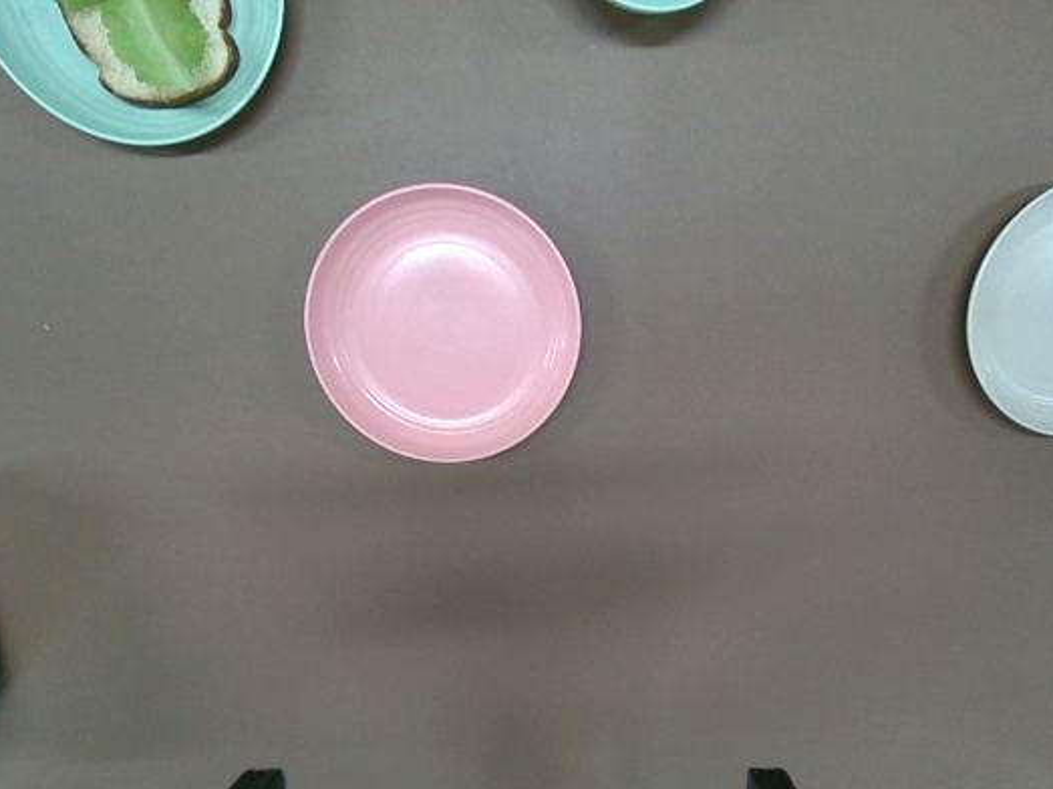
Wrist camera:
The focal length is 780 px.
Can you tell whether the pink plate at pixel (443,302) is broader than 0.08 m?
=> Yep
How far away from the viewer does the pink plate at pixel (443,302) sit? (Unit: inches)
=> Around 22.7 in
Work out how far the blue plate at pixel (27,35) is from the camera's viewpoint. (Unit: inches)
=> Around 19.9 in
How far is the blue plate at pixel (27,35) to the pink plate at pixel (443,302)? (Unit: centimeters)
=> Around 31.4 cm
